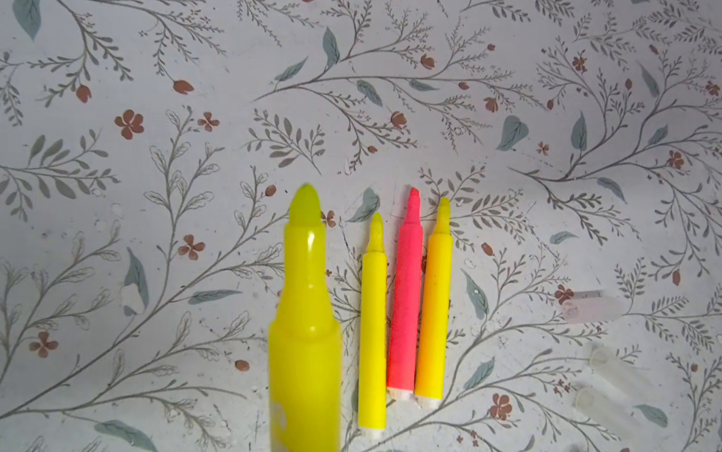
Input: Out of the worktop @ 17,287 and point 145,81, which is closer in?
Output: The worktop @ 17,287 is nearer.
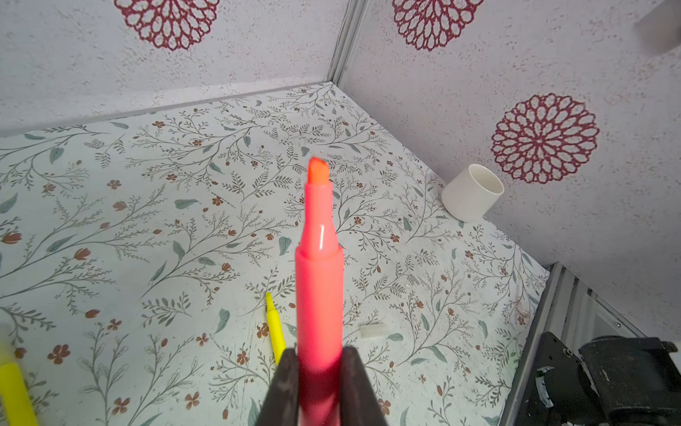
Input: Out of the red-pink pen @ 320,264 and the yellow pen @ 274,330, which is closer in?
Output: The red-pink pen is nearer.
